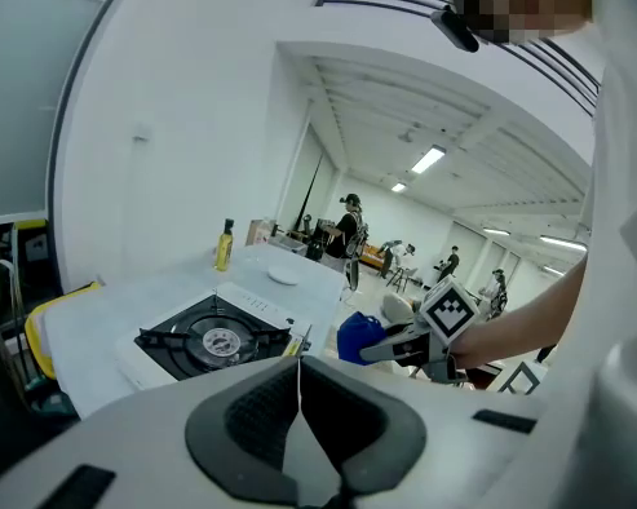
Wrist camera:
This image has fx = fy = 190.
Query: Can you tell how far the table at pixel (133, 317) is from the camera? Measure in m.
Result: roughly 0.331 m
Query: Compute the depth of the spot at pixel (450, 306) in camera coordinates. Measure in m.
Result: roughly 0.245 m
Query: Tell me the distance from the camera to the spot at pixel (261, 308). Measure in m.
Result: roughly 0.444 m
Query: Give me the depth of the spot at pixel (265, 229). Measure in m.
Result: roughly 0.878 m
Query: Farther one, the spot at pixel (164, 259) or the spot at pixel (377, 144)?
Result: the spot at pixel (377, 144)
